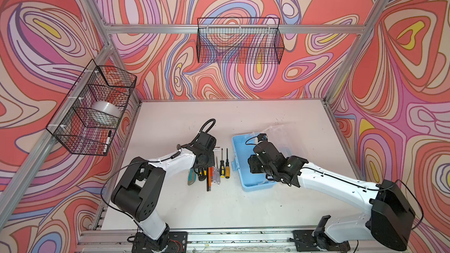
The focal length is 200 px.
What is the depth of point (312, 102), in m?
1.27
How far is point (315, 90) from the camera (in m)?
1.25
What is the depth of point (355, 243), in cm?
68.6
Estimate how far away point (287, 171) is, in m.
0.58
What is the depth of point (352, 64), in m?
1.05
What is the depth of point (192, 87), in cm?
120.4
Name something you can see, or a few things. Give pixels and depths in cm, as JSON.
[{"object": "small yellow black screwdriver", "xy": [222, 162], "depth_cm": 95.7}, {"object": "grey tape roll", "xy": [102, 113], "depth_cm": 70.7}, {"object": "clear handle screwdriver", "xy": [216, 172], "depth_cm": 92.5}]
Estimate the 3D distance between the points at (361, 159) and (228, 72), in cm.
81.5
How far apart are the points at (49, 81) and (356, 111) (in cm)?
129.2
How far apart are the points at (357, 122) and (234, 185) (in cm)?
69.9
